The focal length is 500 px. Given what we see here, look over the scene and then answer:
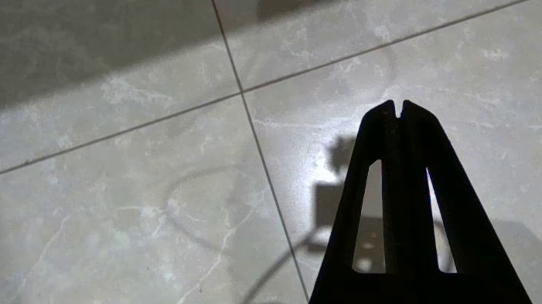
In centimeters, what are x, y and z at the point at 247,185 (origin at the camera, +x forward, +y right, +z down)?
(65.3, -2.7, 4.2)

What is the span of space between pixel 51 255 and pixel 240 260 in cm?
24.2

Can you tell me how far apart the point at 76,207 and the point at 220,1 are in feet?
1.062

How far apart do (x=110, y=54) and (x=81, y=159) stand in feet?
0.461

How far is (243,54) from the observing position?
2.187 ft

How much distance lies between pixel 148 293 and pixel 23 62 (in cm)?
34.4

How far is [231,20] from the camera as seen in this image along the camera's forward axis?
2.207 feet

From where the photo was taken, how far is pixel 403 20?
633 mm

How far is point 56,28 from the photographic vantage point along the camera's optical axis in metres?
0.713

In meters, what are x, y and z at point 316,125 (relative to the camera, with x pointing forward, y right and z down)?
(0.643, 0.059, -0.034)

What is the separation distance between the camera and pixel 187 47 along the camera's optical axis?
2.229 ft

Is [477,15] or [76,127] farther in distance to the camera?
[76,127]

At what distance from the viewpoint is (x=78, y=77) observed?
2.306ft

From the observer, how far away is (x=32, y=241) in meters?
0.701

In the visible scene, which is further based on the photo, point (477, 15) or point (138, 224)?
point (138, 224)

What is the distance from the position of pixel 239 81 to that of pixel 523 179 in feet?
1.253

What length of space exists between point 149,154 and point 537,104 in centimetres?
49.9

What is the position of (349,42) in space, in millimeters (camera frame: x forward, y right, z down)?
(644, 101, -142)

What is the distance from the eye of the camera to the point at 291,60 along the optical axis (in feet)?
2.149

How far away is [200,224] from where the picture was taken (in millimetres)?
661
